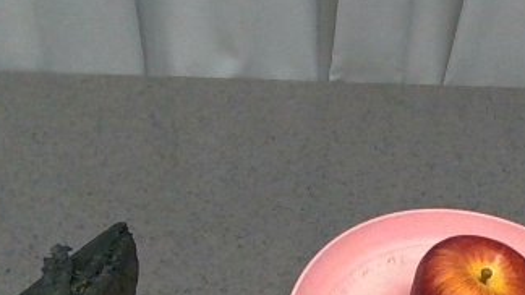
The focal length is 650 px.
Question: I want to add a text label beside the apple on its side away from the gripper. Should it go to the right or left of the apple?
Answer: right

Question: Which thirds line could the apple reach without crossing the centre of the frame: left or right?
Answer: right

